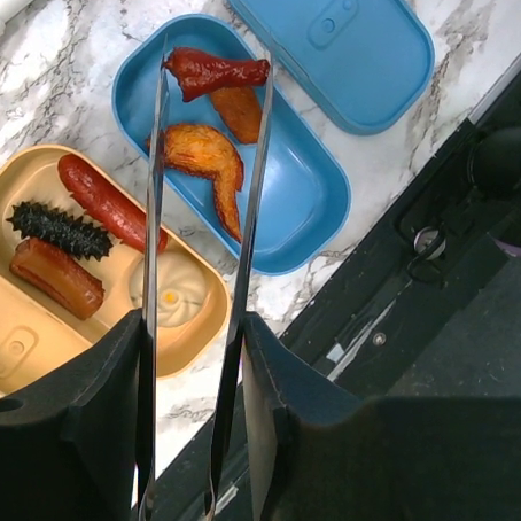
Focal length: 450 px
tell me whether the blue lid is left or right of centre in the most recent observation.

right

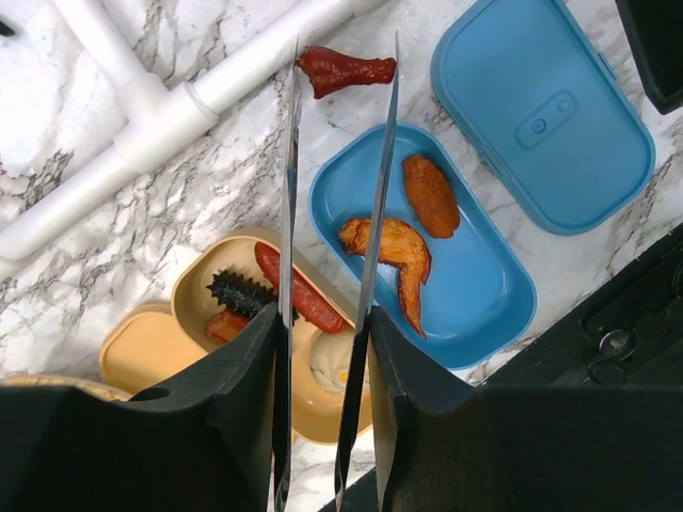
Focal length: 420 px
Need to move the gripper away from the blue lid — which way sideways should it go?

left

